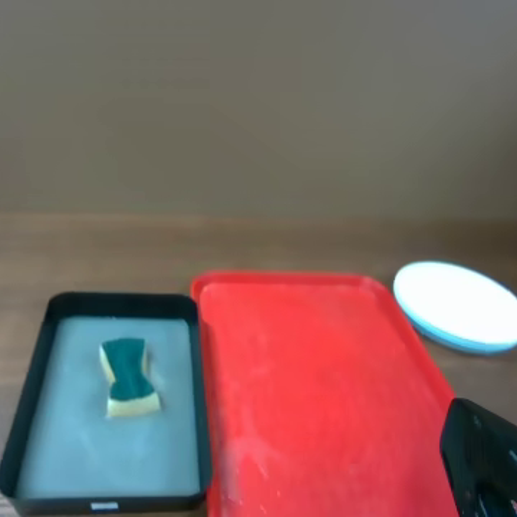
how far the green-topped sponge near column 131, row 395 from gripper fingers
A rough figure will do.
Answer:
41 centimeters
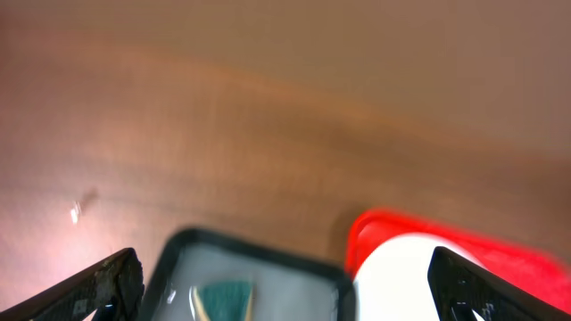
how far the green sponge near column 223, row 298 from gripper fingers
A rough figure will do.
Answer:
19 centimeters
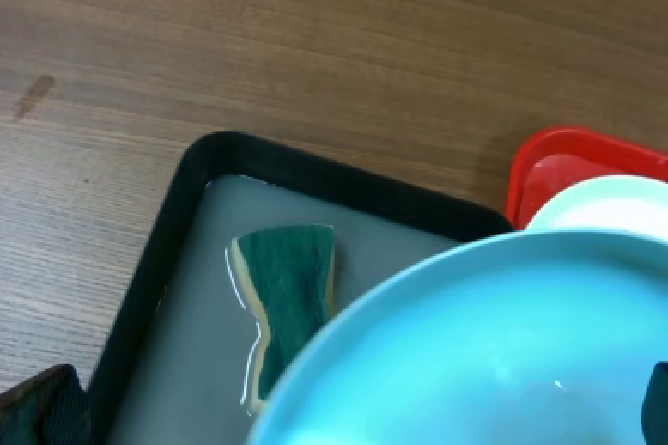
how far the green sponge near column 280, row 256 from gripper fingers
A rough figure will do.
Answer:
20 centimeters
